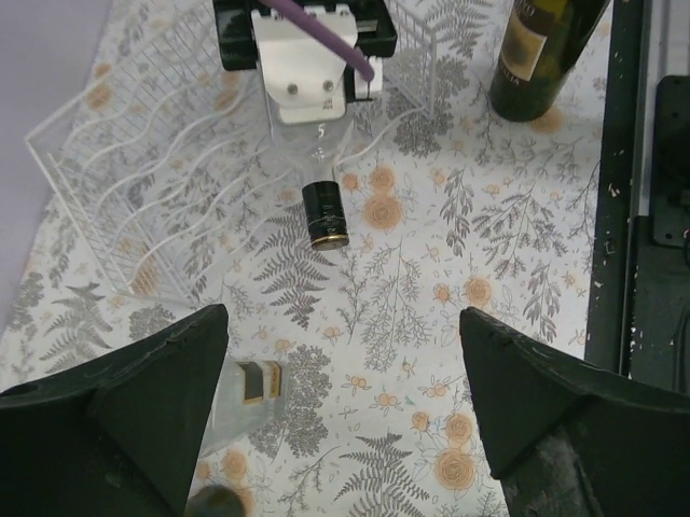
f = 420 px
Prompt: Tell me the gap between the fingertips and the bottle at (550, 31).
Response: 34.6 centimeters

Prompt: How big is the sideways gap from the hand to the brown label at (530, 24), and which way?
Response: 15.8 centimeters to the right

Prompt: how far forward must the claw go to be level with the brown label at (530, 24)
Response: 30.6 centimeters

